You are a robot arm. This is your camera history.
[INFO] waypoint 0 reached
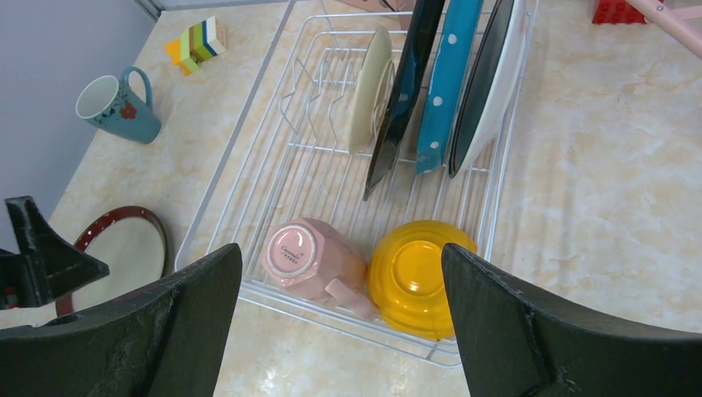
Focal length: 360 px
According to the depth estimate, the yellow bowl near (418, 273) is 34.0 cm from the camera.
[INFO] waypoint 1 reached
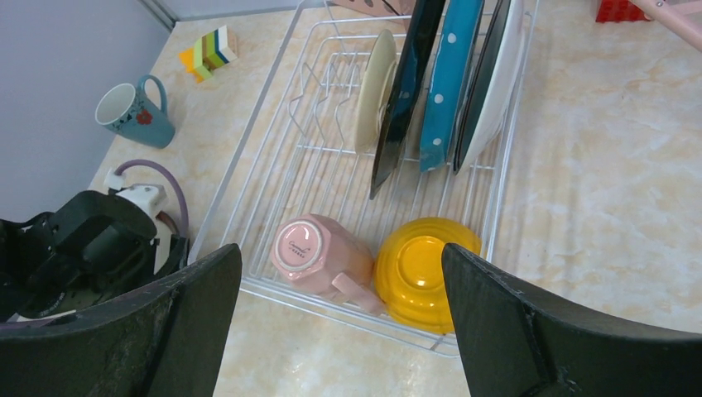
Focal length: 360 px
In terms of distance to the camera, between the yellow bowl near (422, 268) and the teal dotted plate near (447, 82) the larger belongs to the yellow bowl.
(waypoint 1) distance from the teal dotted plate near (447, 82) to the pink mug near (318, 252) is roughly 18.1 cm
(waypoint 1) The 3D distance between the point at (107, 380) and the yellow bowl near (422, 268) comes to 30.6 cm.
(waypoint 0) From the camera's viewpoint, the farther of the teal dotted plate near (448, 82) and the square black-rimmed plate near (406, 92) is the teal dotted plate.
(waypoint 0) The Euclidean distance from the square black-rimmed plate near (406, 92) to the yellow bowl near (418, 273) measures 17.5 cm.
